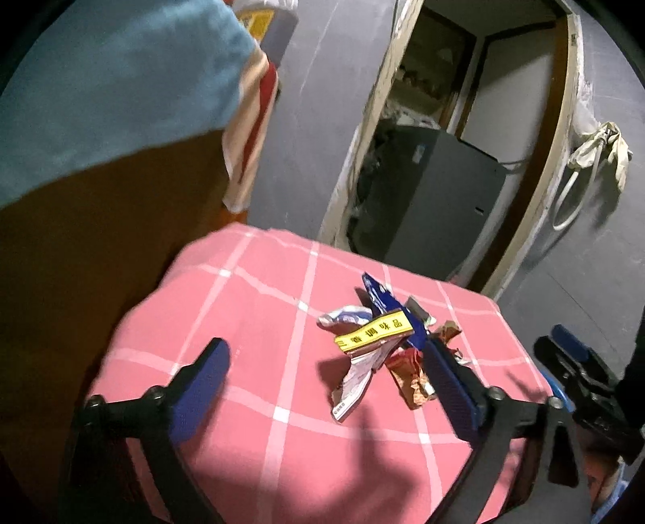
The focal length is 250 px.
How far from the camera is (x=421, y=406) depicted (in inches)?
6.61

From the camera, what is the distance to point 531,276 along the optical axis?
747 mm

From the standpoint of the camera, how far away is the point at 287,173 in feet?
1.887

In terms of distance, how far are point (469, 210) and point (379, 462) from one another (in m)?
1.220

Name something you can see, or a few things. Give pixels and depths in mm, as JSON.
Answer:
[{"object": "pink checked cloth", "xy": [250, 306], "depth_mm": 182}, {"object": "yellow-labelled packet", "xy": [375, 331], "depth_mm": 157}]

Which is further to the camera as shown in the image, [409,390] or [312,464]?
[409,390]

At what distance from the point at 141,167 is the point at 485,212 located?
135.8cm

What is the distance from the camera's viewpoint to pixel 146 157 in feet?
0.373

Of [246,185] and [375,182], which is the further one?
[375,182]

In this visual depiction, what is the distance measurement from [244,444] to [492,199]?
1.367m

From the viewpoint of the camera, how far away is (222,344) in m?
0.103

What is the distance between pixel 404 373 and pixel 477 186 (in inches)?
45.21

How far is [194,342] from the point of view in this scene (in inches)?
5.31

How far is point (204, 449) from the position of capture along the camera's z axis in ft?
0.296

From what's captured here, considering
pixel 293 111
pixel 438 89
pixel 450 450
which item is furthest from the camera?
pixel 438 89

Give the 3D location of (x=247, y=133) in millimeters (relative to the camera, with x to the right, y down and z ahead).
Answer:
(-112, -201, 308)

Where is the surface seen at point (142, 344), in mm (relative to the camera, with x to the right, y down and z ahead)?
(-118, 47, 123)

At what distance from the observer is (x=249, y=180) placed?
0.430 metres
